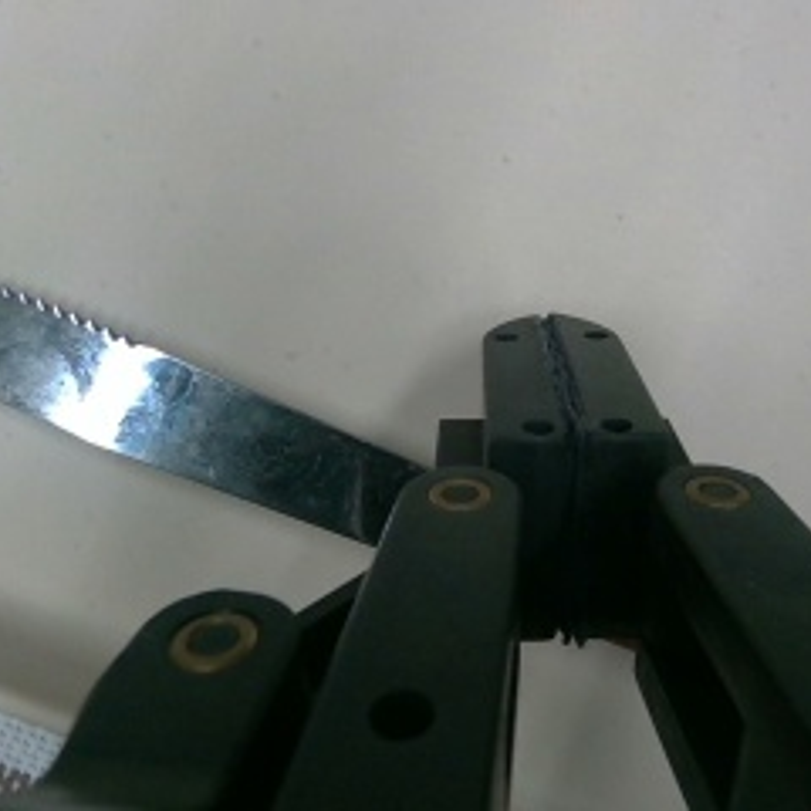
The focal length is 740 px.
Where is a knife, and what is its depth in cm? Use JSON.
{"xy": [123, 397], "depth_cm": 10.4}
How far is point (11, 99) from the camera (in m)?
0.102
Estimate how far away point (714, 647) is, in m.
0.062
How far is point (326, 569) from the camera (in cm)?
10.6
